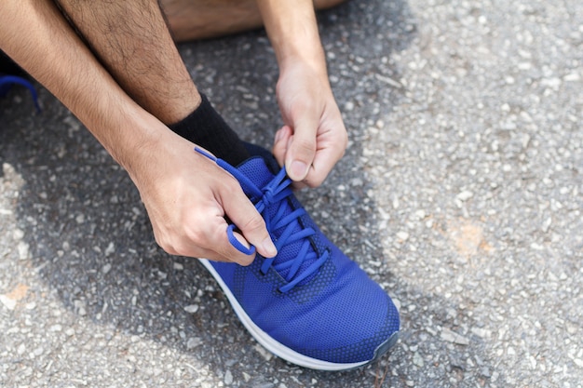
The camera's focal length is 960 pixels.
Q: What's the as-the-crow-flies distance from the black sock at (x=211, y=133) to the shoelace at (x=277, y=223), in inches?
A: That's roughly 3.8in.
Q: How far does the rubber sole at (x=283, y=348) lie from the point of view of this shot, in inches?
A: 32.9in from the camera.
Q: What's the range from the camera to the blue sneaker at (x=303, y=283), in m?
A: Maybe 0.827m.
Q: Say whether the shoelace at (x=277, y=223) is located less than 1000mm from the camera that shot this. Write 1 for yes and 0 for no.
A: 1
